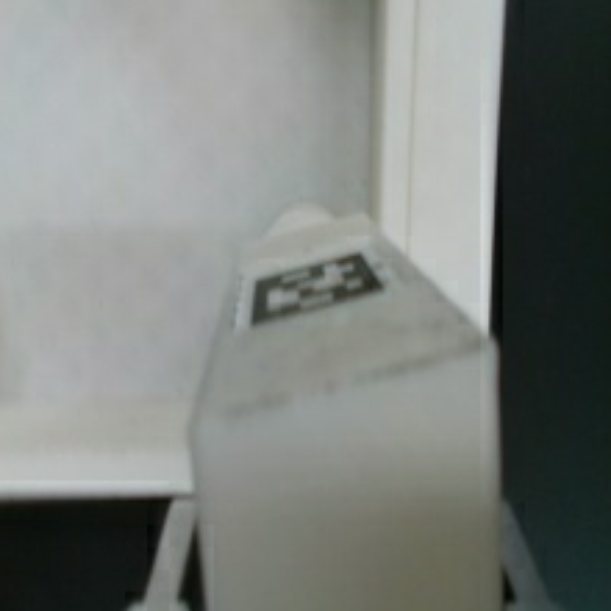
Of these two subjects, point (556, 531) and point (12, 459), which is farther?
point (556, 531)

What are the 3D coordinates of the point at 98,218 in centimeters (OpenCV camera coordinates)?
(-6.5, -1.6, 13.9)

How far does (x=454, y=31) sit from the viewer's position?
106 millimetres

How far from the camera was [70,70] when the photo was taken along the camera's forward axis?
0.134 meters

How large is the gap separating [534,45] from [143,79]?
11.9 centimetres

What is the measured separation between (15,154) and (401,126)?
118 mm

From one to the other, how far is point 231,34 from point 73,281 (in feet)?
0.220

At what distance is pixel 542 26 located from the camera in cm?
13.3

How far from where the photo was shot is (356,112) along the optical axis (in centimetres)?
13.4

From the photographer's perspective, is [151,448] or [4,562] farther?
[4,562]

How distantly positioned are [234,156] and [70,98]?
0.051 meters

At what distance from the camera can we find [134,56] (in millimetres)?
134

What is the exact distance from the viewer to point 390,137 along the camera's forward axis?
10.9cm

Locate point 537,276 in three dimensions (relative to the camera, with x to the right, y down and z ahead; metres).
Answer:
(0.074, -0.005, 0.140)

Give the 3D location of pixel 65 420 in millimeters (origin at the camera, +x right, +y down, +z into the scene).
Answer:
(-73, 20, 135)

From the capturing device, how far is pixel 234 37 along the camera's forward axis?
0.133 meters

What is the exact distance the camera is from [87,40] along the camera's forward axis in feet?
0.438

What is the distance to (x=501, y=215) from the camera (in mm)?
138

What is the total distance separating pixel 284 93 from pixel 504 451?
0.097m

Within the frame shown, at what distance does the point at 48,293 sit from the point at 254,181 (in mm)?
69
